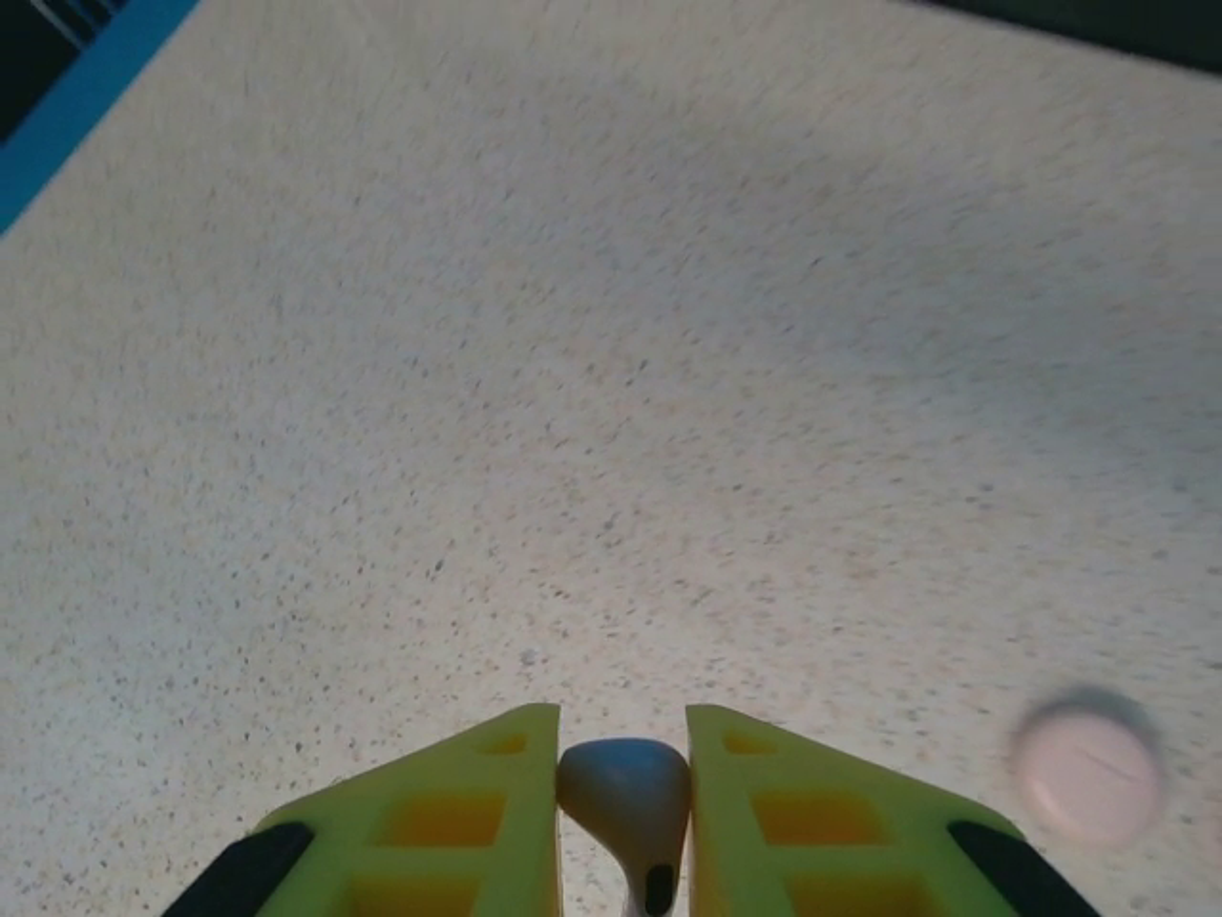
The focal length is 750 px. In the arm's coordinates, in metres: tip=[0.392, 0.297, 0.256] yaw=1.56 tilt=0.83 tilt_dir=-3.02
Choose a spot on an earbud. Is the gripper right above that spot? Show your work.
Earbud: at (625, 788)
Spot straight below the gripper: (624, 744)
Offset right in the picture ≈ 0.001 m
Offset up in the picture ≈ -0.004 m
Picture right, in the arm's axes = (cos(yaw), sin(yaw)) = (cos(1.56), sin(1.56)) = (0.011, 1.000)
Picture up, in the arm's axes = (-sin(yaw), cos(yaw)) = (-1.000, 0.011)
Move = offset right × picture right + offset up × picture up = 0.001 × (0.011, 1.000) + (-0.004) × (-1.000, 0.011) = (0.004, 0.001) m
Target = tip + move = (0.392, 0.297) + (0.004, 0.001) = (0.396, 0.298) m
Distance to move = √(0.004² + 0.001²) = 0.004 m
Lined up (within 0.02 m)? 0.004 < 0.02, so yes
